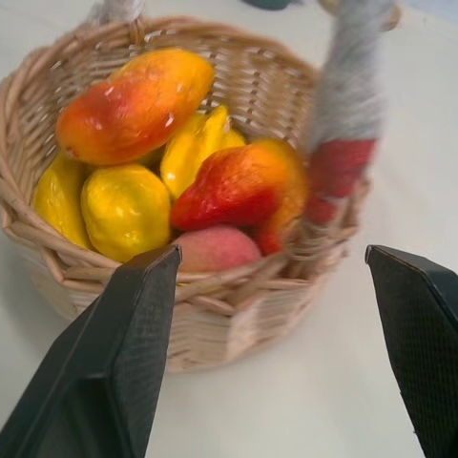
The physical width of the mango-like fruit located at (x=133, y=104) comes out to 5.1 centimeters.
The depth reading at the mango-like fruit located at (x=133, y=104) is 20.4 centimeters.
